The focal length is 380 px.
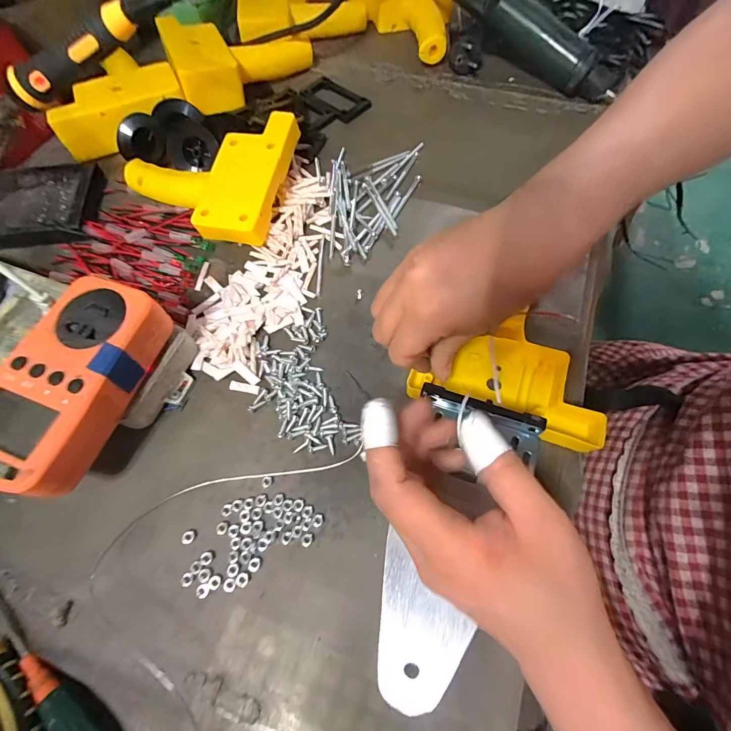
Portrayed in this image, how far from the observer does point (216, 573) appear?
227mm

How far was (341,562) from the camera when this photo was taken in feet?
0.750

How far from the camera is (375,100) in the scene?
16.73 inches

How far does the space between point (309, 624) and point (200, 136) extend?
1.352ft

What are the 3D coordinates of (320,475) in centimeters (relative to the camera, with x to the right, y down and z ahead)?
(-3.0, 7.4, 25.1)

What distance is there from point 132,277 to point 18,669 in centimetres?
26.4

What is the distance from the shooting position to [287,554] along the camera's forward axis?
0.752 ft

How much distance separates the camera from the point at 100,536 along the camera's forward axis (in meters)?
0.237

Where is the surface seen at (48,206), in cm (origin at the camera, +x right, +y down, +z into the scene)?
(-29.4, -14.7, 34.9)

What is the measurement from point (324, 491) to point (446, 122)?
40.1cm

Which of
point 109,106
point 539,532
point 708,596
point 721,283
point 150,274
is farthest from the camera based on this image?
point 721,283

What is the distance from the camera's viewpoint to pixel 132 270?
319 mm

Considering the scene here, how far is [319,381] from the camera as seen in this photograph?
278 millimetres

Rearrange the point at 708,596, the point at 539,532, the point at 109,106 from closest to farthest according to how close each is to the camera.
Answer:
1. the point at 539,532
2. the point at 708,596
3. the point at 109,106

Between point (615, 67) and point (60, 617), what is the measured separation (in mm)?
700

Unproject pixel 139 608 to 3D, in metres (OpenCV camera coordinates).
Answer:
(-0.133, 0.143, 0.222)

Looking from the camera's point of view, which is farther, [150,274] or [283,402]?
[150,274]

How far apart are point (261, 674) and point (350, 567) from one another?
7.0 centimetres

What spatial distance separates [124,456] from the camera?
25.8cm

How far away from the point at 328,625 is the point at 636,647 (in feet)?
0.748

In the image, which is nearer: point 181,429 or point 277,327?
point 181,429

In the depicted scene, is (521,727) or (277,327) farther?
(277,327)

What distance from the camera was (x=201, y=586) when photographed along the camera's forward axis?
0.223 meters
